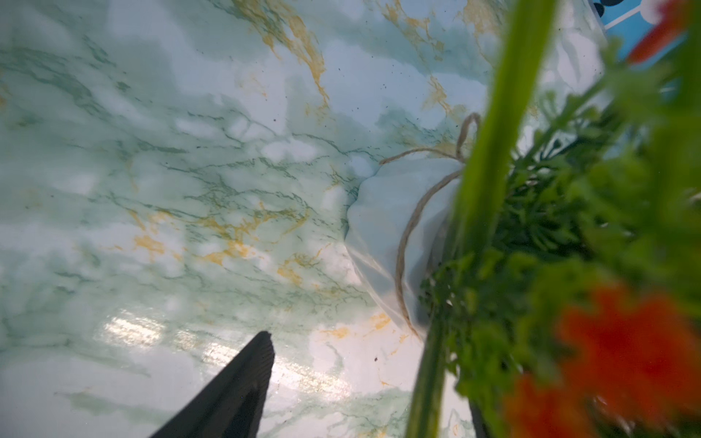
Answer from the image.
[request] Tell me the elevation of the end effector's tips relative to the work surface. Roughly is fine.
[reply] Approximately 71 millimeters
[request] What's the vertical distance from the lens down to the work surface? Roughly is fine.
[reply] Approximately 151 millimeters
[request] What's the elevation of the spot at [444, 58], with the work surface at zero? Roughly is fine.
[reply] Approximately 0 millimeters
